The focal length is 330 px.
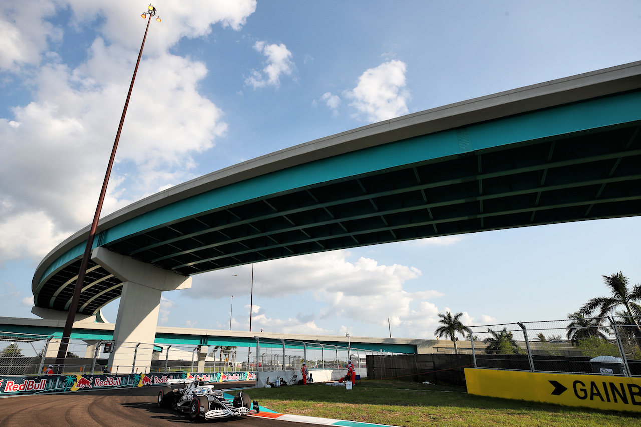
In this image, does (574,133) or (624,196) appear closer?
(574,133)

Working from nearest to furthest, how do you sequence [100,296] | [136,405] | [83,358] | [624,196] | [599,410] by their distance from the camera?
[599,410] < [136,405] < [624,196] < [83,358] < [100,296]

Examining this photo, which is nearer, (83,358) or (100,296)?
(83,358)

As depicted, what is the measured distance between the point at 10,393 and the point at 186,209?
10897 millimetres

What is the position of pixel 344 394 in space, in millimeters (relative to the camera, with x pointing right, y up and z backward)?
(1035, -7890, -14508)

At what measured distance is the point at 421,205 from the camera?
56.2 feet

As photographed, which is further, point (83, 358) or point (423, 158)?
point (83, 358)

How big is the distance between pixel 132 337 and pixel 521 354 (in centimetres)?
2481

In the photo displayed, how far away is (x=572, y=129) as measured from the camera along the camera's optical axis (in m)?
12.0

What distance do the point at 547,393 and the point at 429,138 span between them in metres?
9.99

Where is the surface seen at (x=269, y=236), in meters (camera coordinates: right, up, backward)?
(-3.41, -1.50, -22.14)

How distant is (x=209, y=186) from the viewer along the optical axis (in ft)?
61.5

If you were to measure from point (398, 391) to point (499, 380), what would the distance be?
492 cm

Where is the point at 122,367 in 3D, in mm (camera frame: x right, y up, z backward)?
(-13545, -10548, -22797)

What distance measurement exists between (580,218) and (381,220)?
10.7 meters

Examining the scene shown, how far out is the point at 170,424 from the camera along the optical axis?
27.9 feet

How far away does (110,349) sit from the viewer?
70.2ft

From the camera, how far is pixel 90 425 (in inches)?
318

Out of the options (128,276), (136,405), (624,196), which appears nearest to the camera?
(136,405)

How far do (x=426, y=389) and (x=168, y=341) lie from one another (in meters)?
53.0

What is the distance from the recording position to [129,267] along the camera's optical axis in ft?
84.4

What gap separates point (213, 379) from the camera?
83.9 feet

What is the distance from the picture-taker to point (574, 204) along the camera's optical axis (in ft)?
53.9
